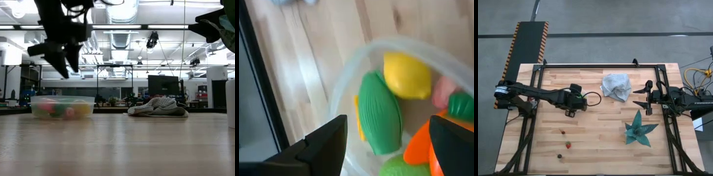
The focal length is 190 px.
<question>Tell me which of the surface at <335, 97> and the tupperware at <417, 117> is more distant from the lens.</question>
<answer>the surface at <335, 97></answer>
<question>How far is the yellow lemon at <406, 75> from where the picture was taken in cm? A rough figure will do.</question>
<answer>It's about 19 cm away.</answer>
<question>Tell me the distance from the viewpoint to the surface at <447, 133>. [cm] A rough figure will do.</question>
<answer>I'd estimate 8 cm.</answer>
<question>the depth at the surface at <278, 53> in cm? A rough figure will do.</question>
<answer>About 39 cm from the camera.</answer>
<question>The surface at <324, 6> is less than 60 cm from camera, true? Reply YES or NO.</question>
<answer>YES</answer>
